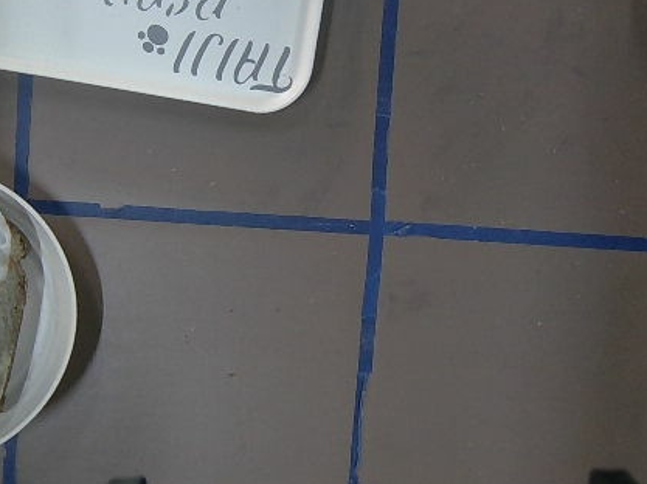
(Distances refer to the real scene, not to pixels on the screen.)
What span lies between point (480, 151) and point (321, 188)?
0.362 feet

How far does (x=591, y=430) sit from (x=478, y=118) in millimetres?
232

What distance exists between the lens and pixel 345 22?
482mm

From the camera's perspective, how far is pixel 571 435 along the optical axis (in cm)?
51.0

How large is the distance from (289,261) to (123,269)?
11.5cm

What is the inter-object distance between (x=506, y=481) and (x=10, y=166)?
0.409 meters

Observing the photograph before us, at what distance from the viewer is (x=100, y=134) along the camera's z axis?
488mm

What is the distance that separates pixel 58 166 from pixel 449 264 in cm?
27.6

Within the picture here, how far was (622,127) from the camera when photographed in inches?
19.35

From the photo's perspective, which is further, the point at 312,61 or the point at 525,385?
the point at 525,385

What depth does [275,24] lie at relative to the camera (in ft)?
1.572

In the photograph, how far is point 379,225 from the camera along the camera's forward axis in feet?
1.625

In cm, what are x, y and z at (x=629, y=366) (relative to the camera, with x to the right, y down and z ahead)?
(21.2, 8.7, 50.6)

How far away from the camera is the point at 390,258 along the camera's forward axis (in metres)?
0.498

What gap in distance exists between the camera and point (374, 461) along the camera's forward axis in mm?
511

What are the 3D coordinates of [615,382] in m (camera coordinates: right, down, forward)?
(0.203, 0.098, 0.507)

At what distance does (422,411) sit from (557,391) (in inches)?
3.73

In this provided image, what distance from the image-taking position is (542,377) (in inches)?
19.94

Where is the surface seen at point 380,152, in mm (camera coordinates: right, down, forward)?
(39, -61, 491)
